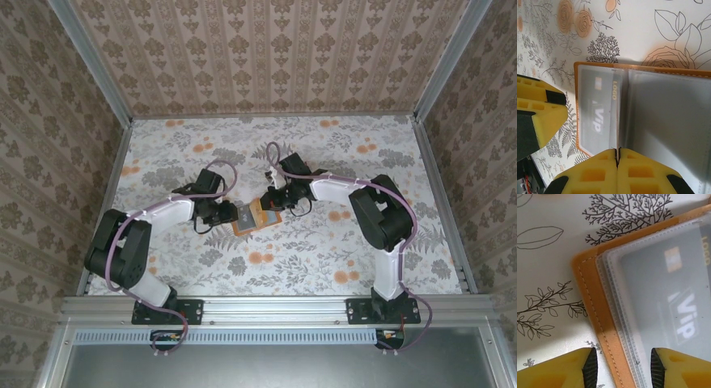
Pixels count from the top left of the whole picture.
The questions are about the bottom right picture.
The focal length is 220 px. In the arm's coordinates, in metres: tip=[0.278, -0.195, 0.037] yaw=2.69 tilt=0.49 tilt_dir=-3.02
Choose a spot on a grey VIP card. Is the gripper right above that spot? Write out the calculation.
Grey VIP card: pixel (675, 299)
Where the gripper would land: (609, 339)
Offset right in the image ≈ 0.036 m
Offset up in the image ≈ 0.017 m
Image right, in the arm's axes = (cos(yaw), sin(yaw)) = (cos(2.69), sin(2.69)) = (-0.900, 0.436)
Image up, in the arm's axes = (-sin(yaw), cos(yaw)) = (-0.436, -0.900)
Move = offset right * image right + offset up * image up = 0.036 * (-0.900, 0.436) + 0.017 * (-0.436, -0.900) = (-0.040, 0.000) m
Goal = tip + move = (0.278, -0.195) + (-0.040, 0.000) = (0.238, -0.195) m
Length of the move = sqrt((-0.040)^2 + 0.000^2) = 0.040 m
Lined up (within 0.02 m)? 0.040 >= 0.02, so no
